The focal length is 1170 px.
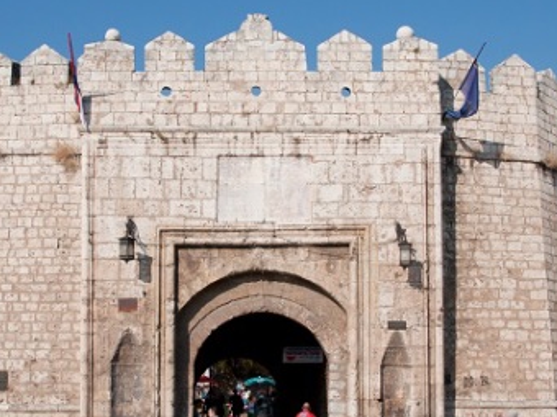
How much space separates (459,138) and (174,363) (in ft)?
19.9

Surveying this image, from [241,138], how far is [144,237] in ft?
7.31

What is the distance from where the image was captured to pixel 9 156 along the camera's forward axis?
63.6ft

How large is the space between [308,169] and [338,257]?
1.50 m

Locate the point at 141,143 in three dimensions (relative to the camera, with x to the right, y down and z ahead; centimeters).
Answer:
(-219, -105, 1880)

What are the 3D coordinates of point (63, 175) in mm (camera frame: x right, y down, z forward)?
(-3539, -538, 19247)

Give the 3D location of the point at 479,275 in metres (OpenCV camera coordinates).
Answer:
(3.35, 1.12, 19.52)

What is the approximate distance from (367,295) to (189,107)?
13.7 ft

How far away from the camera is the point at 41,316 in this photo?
746 inches

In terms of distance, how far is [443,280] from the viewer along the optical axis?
18.9m

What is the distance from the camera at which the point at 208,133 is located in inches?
741

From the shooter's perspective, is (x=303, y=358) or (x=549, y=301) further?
(x=303, y=358)

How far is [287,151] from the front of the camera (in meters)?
18.9

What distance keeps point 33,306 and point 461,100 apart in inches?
313

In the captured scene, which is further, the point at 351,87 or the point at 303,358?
the point at 303,358

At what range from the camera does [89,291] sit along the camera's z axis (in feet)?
60.7

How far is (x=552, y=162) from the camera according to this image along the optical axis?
20.6 meters

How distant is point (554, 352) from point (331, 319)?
151 inches

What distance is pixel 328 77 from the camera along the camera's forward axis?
19024 millimetres

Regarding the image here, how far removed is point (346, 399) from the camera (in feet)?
62.0

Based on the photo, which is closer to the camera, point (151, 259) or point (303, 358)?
point (151, 259)
